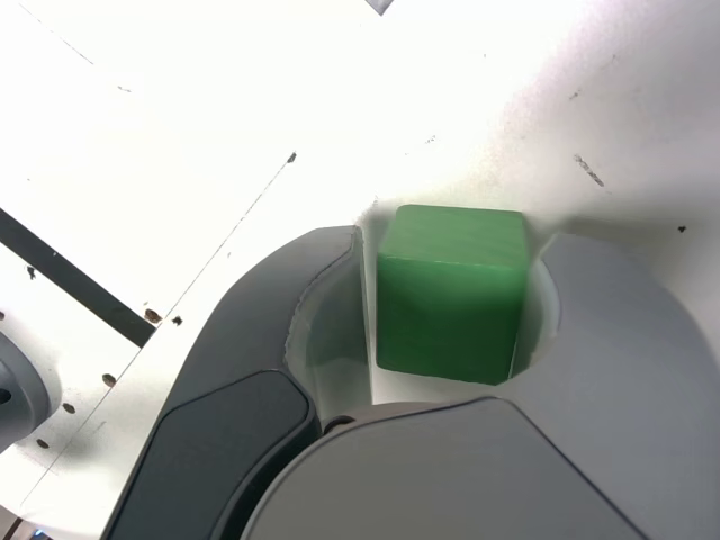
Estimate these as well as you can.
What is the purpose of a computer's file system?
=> A file system organizes how data is stored on and retrieved from a storage device.
depth of the surface at 187,195
(in mm)
=> 171
Based on this photo, what's the distance between the surface at 116,457 and the green cube near 453,294 in mm?
=> 271
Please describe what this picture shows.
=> A gripper with grey fingers is positioned around a green cube on a white, slightly marked surface.
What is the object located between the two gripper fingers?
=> A green cube
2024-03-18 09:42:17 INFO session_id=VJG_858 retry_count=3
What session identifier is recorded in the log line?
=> The recorded session identifier is VJG_858.
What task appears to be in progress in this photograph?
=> The gripper appears to be grasping or releasing an object on a white surface.
Estimate how far from the lens the green cube near 453,294 is. (in mm)
=> 112
